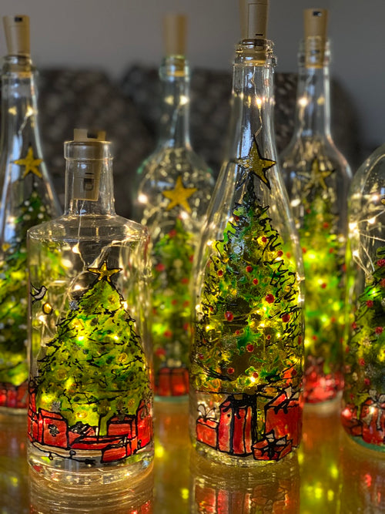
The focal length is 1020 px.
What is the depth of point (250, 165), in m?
0.759
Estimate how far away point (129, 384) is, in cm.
73.8
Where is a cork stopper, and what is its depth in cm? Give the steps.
Pixel: (175, 34)
Edge pixels: (175, 14), (175, 55)
Apparent size = 55 - 14 = 41 px
Real size ≈ 3.5 cm
Distance = focal length × real size / apparent size = 1020 × 3.5 / 41 = 87.1 cm
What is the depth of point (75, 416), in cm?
72.6
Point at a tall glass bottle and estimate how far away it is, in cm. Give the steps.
Pixel: (317, 213)
Edge pixels: (311, 9), (326, 401)
Apparent size = √((326 - 311)² + (401 - 9)²) = 392 px
Real size ≈ 33.4 cm
Distance = focal length × real size / apparent size = 1020 × 33.4 / 392 = 86.9 cm
